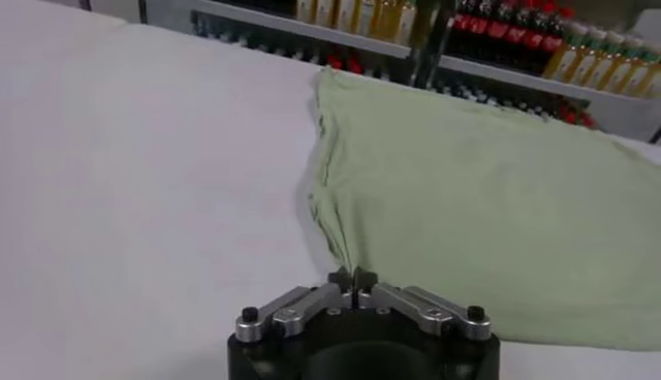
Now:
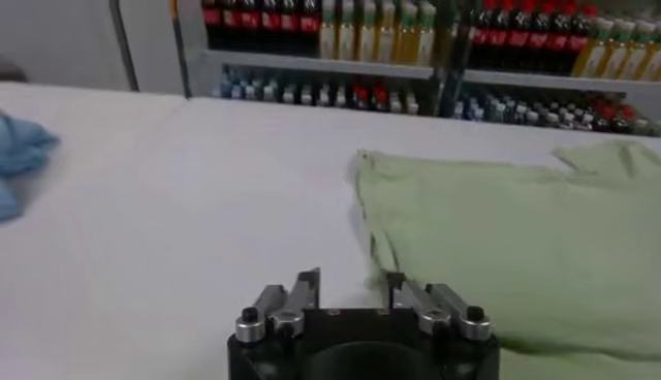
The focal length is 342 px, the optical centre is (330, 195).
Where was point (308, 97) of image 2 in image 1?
hidden
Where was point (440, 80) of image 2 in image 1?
[416, 62]
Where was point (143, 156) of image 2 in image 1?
[56, 69]
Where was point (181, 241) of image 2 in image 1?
[78, 161]
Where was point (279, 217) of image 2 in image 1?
[208, 152]
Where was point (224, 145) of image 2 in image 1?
[162, 74]
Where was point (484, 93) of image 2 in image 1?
[458, 84]
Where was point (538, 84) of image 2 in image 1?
[510, 80]
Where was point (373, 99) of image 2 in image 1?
hidden
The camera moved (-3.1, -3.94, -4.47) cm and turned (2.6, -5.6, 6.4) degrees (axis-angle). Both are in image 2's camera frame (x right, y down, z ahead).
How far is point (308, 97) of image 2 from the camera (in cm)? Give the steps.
Match in image 1: hidden, so can't triangulate
Estimated depth ≈ 139.4 cm
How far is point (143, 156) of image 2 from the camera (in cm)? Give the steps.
Match in image 1: (56, 69)
Lens distortion: small
With the camera's turn undone = (56, 69) rotated by (-2.6, 5.6, -6.4) degrees = (100, 121)
Parallax in x = 100 - 143 = -43 px
Pixels from centre = 100 - 330 = -230 px
Depth = (focal length × move right - pixels from centre × move ahead) / parallax = (342 × (-3.1) - (-230) × (-4.47)) / (-43) = (-1060.2 - 1028.1) / (-43) = -2088.3 / (-43) = 48.6 cm
